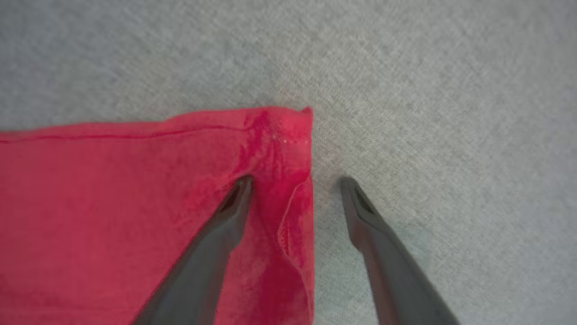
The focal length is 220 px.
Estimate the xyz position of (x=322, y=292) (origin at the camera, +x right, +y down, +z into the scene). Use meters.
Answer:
(0.018, 0.068, 0.114)

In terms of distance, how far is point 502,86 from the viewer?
0.10 meters

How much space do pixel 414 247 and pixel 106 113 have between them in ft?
0.50

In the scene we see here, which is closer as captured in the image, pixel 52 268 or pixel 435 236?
pixel 52 268

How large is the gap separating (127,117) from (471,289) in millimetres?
201

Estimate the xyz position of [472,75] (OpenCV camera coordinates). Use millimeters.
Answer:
(84, -40, 97)

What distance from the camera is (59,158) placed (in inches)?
3.20

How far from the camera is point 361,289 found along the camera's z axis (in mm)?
117

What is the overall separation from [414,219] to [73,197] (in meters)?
0.15

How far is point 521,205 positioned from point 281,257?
0.14m

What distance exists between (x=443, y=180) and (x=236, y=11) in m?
0.12

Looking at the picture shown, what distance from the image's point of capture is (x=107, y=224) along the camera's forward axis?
8.9 centimetres

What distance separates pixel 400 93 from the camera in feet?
0.31

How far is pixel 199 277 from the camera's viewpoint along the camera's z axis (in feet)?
0.19

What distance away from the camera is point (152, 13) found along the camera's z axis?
7.6cm

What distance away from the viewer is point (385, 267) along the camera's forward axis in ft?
0.21

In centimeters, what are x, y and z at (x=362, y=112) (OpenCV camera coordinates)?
(3.2, -2.1, 9.4)

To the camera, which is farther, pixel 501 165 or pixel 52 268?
pixel 501 165

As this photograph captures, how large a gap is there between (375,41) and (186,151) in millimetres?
87

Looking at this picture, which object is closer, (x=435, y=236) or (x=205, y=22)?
(x=205, y=22)

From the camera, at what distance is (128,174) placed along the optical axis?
8.5cm
